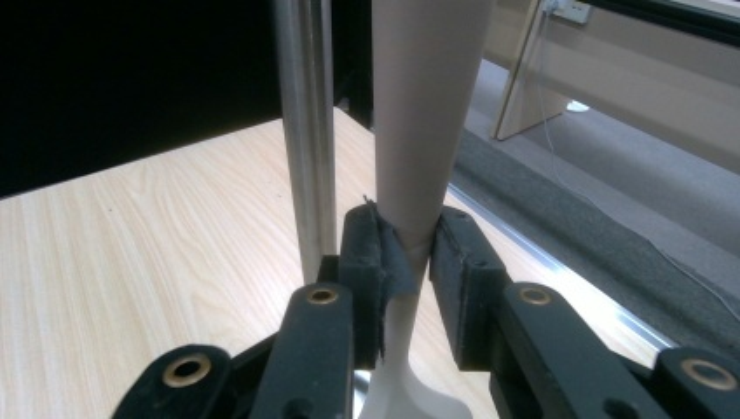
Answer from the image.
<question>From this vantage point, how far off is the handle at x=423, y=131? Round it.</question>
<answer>7 centimetres</answer>
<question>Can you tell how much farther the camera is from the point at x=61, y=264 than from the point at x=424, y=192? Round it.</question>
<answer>34 centimetres</answer>
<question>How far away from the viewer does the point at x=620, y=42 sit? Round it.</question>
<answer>141 centimetres</answer>
